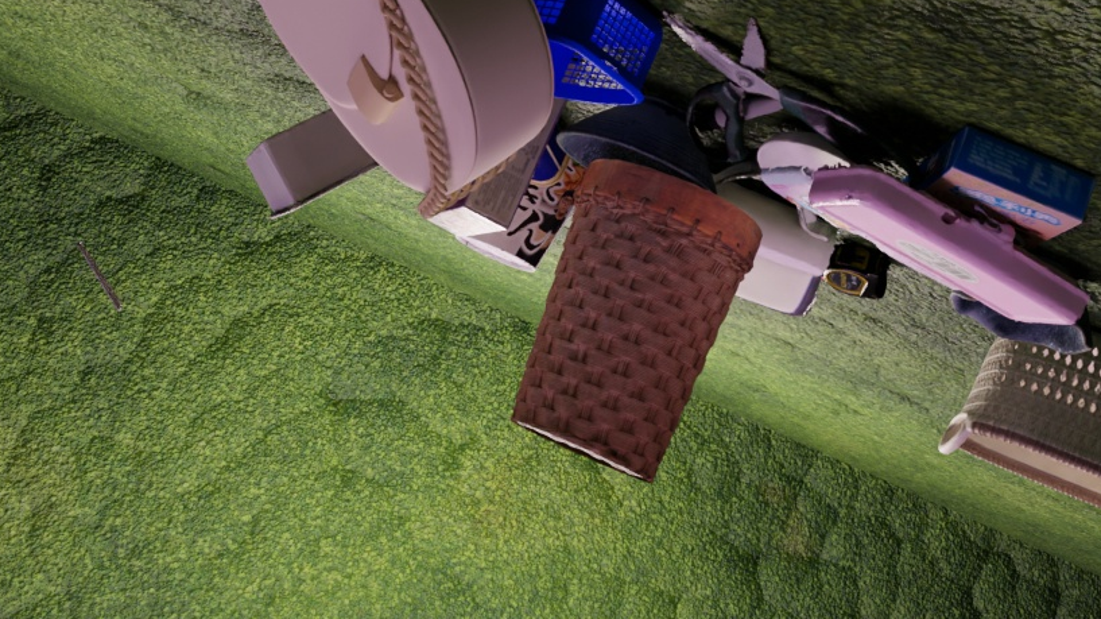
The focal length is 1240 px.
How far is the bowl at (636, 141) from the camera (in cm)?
97.5
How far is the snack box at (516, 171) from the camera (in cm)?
99.4
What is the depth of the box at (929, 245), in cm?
84.8
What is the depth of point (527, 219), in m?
1.169
